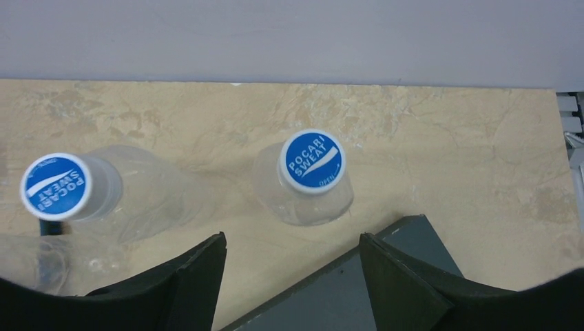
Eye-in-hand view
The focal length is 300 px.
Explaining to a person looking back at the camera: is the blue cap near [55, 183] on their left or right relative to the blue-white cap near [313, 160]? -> right
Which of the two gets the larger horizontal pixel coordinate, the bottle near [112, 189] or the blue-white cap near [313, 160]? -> the blue-white cap
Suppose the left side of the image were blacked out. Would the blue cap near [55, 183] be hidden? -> yes
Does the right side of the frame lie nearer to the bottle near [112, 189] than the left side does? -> no
